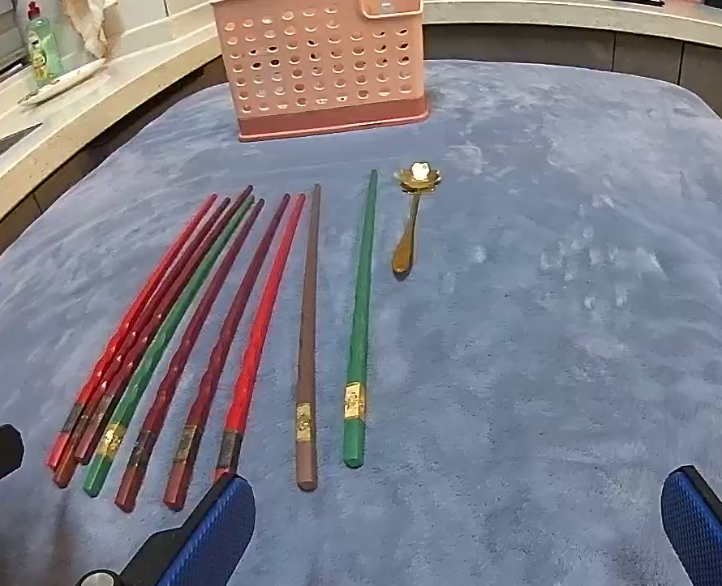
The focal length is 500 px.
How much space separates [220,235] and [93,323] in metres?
0.106

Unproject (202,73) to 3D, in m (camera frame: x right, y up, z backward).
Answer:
(-0.289, 0.380, -0.790)

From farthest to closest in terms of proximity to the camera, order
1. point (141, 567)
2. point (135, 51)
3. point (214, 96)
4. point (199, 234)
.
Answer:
point (135, 51)
point (214, 96)
point (199, 234)
point (141, 567)

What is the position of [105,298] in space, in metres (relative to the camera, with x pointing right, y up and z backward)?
(-0.177, 0.000, -0.315)

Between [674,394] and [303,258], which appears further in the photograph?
[303,258]

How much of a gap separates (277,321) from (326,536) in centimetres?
12.4

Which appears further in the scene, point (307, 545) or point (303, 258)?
point (303, 258)

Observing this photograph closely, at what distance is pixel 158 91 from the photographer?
0.688 meters

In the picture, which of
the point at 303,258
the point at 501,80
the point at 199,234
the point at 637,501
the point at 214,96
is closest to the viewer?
the point at 637,501

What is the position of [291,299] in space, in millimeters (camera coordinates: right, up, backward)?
(-39, -3, -279)

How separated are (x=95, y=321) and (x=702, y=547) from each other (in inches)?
13.08

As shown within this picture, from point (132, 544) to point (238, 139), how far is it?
399 mm

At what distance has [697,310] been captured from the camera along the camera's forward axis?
222 mm

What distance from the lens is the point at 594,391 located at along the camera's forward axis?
199 mm

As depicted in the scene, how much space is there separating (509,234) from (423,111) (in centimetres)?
21.1

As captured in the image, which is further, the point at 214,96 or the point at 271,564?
the point at 214,96

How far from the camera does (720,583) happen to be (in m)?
0.064

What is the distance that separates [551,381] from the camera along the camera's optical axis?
0.208 meters

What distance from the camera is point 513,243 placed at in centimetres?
28.6

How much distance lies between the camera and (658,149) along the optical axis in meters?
0.360

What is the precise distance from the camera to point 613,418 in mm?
187

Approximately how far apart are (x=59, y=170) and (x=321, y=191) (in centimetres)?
40.6

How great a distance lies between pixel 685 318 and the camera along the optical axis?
8.64 inches
